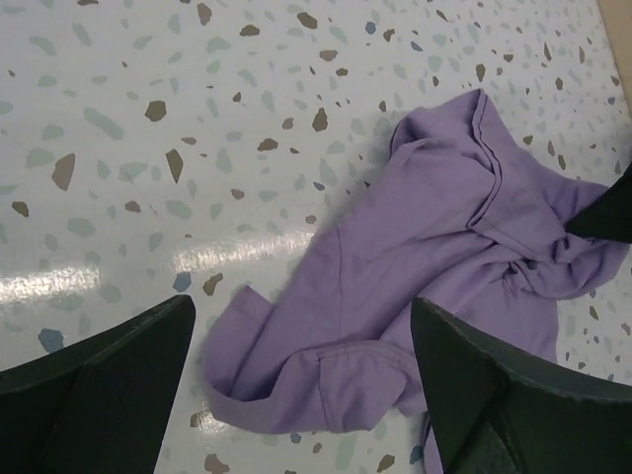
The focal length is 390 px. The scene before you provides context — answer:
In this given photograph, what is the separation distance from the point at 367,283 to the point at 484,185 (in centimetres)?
14.4

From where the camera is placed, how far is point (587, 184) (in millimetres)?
408

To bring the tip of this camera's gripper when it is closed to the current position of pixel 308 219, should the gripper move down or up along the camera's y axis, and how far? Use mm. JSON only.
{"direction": "up", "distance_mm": 42}

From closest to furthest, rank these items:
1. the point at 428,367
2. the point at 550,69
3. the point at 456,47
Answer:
the point at 428,367 < the point at 456,47 < the point at 550,69

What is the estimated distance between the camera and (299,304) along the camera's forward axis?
30.6cm

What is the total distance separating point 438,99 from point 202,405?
374mm

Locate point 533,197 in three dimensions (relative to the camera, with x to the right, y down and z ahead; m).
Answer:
(0.218, -0.044, 0.394)

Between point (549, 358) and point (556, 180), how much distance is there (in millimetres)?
196

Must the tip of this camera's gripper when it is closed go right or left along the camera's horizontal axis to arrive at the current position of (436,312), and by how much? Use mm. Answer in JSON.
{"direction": "right", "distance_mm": 44}

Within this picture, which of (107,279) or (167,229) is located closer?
(107,279)

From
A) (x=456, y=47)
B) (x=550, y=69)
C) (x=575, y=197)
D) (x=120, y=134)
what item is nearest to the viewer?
(x=120, y=134)

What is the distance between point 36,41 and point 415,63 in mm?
339

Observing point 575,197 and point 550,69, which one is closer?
point 575,197

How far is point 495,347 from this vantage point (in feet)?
0.307

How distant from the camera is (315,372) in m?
0.285

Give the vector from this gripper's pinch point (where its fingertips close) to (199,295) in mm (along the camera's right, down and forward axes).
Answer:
(-84, 17, 141)

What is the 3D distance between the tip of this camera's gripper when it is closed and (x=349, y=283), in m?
0.174

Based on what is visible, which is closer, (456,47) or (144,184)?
(144,184)

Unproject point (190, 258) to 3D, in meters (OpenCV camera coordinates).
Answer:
(-0.100, 0.014, 0.291)

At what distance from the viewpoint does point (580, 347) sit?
44.1 centimetres

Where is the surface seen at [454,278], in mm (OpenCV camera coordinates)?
(121, 36, 352)

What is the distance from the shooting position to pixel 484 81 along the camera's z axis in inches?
17.75

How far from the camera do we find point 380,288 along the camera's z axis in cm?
33.7

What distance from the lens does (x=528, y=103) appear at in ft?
1.562

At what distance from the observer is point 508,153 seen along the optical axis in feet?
1.343

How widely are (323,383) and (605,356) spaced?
0.383 m

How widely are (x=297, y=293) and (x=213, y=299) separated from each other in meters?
0.065
